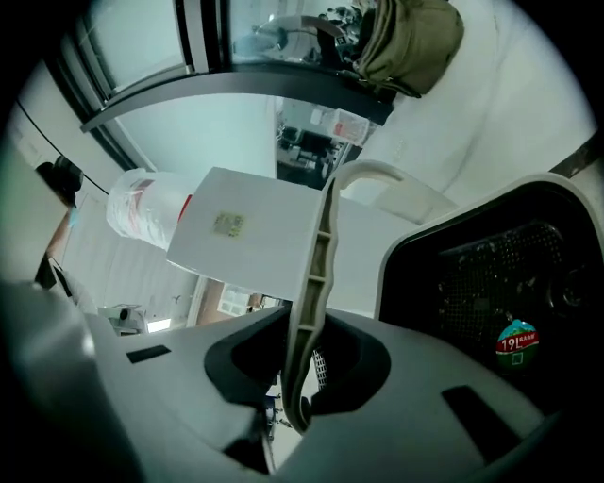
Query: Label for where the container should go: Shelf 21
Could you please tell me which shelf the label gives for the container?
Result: Shelf 21
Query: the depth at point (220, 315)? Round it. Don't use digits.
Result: Two hundred ninety-two centimetres
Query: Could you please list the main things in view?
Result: Ribbed handle, white box-like object, black-lined container, olive-green bag, white plastic-wrapped item
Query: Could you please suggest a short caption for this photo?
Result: Wrist camera view of a cluttered room
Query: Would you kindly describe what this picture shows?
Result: A fisheye view from a gripper shows a pale ribbed handle in front of a white box-like object, with a black-lined container on the right and an olive-green bag near the top.
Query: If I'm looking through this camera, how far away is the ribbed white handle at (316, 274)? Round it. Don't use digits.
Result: Nine centimetres
